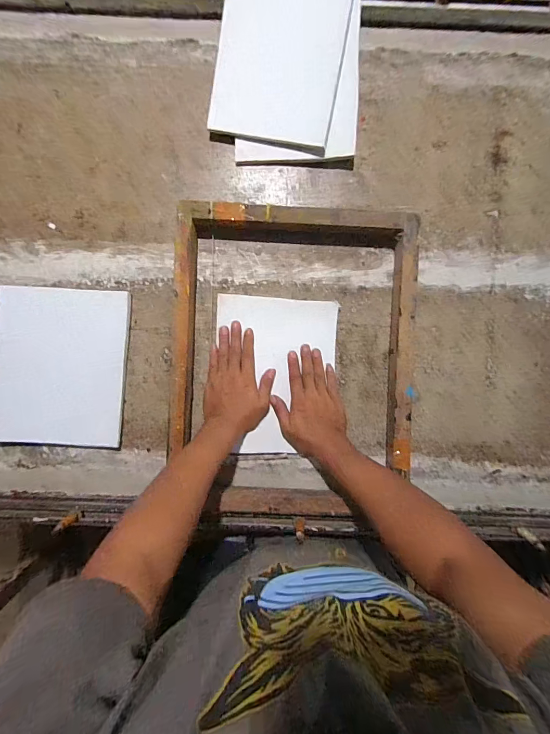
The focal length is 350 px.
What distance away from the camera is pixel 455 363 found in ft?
2.001

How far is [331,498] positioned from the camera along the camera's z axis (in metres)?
0.589

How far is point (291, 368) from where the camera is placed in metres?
0.602

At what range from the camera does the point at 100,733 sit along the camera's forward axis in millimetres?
221

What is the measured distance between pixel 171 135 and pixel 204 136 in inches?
2.22

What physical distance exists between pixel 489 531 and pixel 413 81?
0.791m

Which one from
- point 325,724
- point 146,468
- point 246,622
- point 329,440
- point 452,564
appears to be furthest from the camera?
point 146,468

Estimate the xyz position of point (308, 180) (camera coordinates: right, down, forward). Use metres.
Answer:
(0.059, -0.329, 0.590)

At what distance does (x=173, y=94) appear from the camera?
0.583 metres

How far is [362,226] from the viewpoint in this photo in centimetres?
56.9

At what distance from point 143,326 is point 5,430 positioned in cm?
28.9

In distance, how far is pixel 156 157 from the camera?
0.591 metres

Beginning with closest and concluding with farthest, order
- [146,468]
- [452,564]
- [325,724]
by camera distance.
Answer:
1. [325,724]
2. [452,564]
3. [146,468]

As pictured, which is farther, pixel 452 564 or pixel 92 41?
pixel 92 41

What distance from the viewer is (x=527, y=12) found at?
52.4 cm

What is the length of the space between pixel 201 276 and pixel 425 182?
0.428 metres

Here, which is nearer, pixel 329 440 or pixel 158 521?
pixel 158 521

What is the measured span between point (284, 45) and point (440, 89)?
0.914ft

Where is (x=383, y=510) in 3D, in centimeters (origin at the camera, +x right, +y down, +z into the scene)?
(14.7, 19.1, 48.0)

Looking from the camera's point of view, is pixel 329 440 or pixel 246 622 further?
pixel 329 440

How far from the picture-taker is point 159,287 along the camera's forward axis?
0.612m

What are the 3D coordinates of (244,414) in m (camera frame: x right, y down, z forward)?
(-0.048, 0.074, 0.564)

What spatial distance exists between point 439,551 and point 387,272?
427 millimetres
